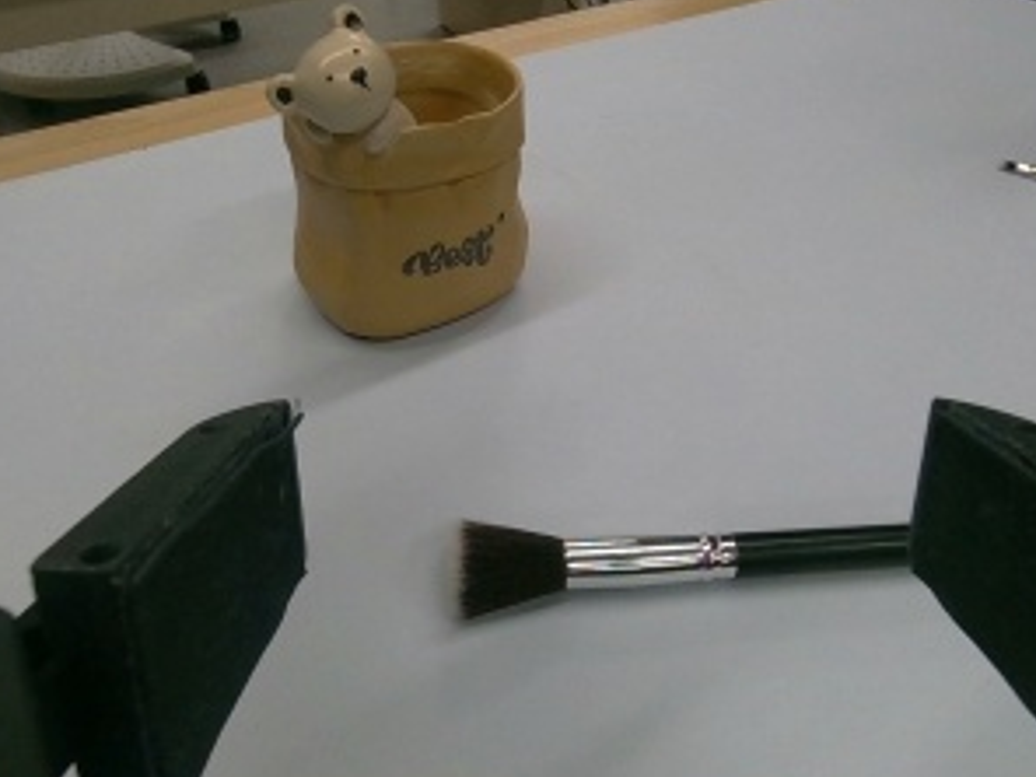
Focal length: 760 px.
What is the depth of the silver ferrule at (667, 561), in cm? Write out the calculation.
True size ≈ 4.5 cm
Endpoints: (568, 561), (736, 561)
Apparent size = 736 − 568 = 168 px
Depth = focal length × true size / apparent size = 760 × 4.5 / 168 = 20.4 cm
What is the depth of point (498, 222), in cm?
25.8
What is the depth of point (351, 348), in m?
0.269
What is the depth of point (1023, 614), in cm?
7.8
